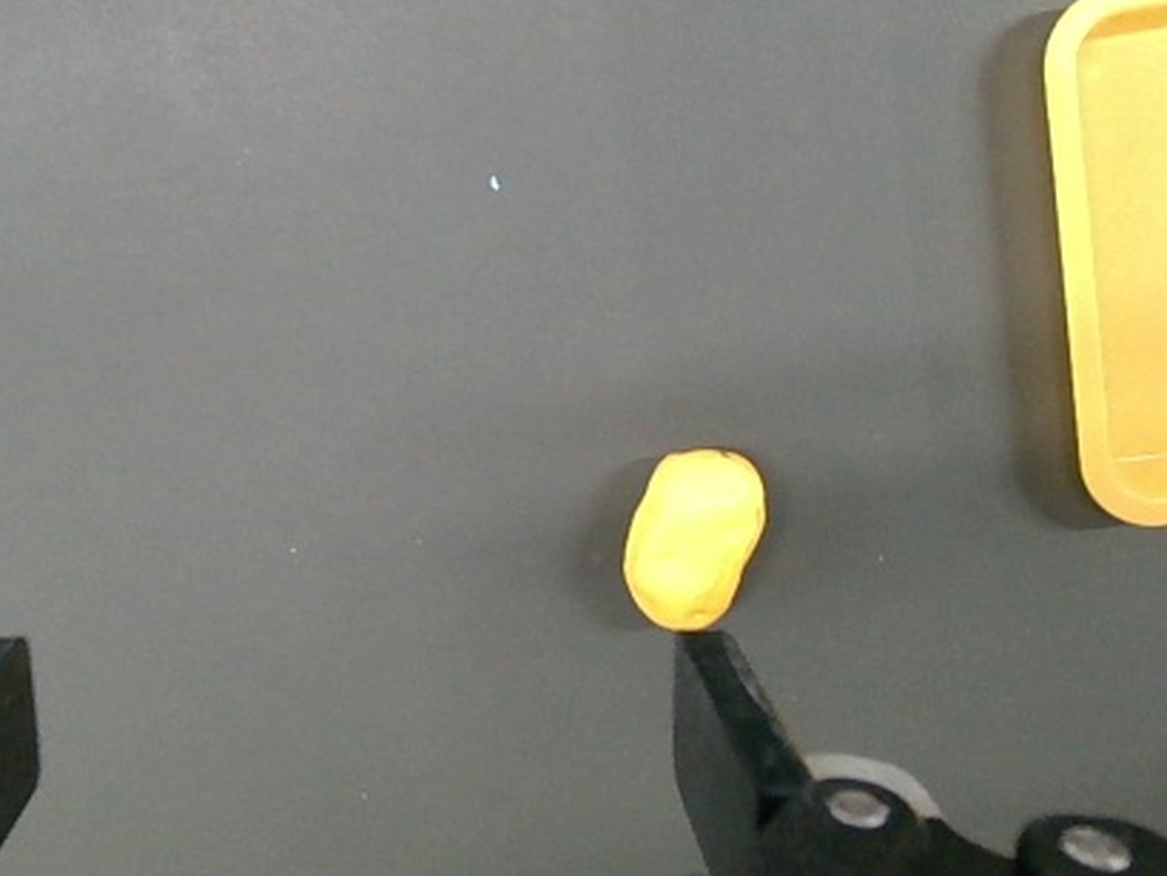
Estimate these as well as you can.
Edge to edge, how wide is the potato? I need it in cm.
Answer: To grasp the potato, the gripper must open about 5.9 centimetres.
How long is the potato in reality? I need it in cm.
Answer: Measured along its longest side, the potato is about 9.1 centimetres.
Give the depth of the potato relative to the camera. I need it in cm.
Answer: In this image, the depth of the potato is roughly 53.3 centimetres.
